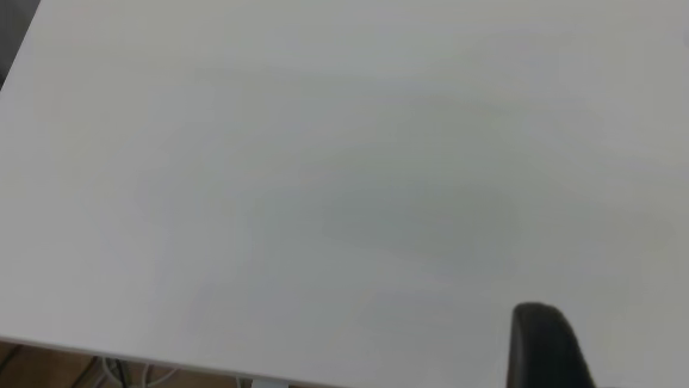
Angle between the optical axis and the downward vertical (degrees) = 26
